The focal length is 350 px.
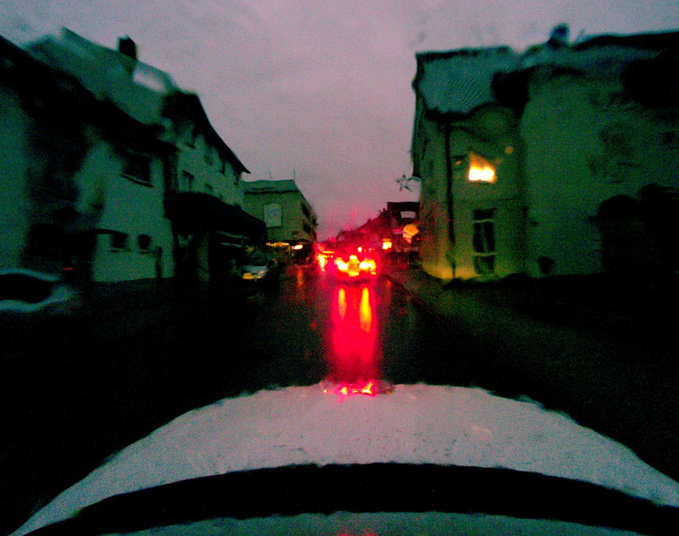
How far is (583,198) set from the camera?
40.6 ft

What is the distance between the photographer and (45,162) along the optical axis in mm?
10799

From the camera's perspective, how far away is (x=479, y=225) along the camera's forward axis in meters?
13.9

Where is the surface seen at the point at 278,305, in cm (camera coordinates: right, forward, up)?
(-176, 1046, -108)

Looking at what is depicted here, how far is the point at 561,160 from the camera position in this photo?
12401 mm

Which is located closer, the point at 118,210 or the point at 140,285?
the point at 118,210

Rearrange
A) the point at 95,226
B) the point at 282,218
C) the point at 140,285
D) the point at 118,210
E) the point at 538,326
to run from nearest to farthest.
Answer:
the point at 538,326 → the point at 95,226 → the point at 118,210 → the point at 140,285 → the point at 282,218

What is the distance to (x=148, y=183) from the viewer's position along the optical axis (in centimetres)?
1657

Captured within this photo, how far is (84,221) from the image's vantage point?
13.0 m

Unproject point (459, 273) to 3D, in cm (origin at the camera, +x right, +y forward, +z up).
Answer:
(484, 1364, -21)

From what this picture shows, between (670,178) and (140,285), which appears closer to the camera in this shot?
(670,178)

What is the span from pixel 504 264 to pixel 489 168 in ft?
12.7

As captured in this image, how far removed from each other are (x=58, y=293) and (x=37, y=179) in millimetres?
7189

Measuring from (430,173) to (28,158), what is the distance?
1438 centimetres

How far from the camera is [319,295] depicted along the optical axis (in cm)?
1279

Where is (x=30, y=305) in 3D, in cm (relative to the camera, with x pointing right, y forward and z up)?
(-453, 550, -53)

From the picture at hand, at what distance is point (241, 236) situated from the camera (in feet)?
86.7

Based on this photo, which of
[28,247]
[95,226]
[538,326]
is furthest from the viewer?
[95,226]

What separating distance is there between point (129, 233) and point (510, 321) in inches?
589

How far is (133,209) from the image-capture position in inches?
609

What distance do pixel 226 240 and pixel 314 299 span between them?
14073 mm

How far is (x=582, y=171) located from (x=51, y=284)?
1570 cm

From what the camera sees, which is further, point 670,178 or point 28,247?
point 670,178
